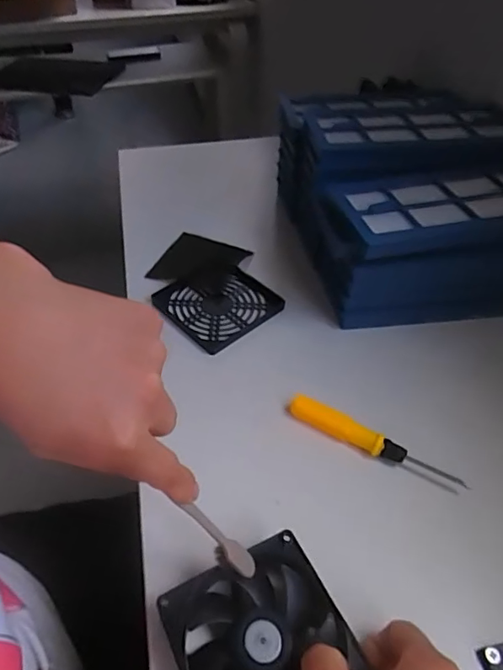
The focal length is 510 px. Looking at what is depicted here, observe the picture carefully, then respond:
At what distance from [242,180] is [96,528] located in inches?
19.57

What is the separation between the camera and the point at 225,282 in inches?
20.82

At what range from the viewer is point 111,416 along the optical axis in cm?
21.4

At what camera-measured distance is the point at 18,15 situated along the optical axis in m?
1.14

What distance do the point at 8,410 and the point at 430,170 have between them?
0.42m

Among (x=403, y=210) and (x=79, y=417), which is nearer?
(x=79, y=417)

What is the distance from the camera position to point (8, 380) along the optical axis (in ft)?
0.69

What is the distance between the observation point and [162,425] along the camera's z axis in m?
0.25

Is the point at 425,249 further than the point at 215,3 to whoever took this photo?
No

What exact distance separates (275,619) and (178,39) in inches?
63.03

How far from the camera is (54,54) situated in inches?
54.50

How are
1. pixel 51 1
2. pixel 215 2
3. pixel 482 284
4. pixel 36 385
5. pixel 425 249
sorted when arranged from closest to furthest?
pixel 36 385
pixel 425 249
pixel 482 284
pixel 51 1
pixel 215 2

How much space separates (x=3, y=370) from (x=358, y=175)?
37.5 cm

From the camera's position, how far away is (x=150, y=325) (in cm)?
24.0

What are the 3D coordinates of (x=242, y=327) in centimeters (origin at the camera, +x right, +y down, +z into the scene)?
(-0.9, -0.7, 49.0)

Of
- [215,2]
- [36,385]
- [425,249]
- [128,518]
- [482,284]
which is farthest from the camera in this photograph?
[215,2]

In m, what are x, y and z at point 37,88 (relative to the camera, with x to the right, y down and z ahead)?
(-0.591, -0.682, 1.325)

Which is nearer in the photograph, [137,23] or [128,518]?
[128,518]

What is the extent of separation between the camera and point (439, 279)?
461mm

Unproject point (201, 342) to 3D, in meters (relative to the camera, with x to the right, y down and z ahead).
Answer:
(-0.047, 0.007, 0.470)

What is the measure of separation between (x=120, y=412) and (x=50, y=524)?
1.663ft

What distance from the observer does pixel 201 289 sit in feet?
1.71

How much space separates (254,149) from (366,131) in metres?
0.27
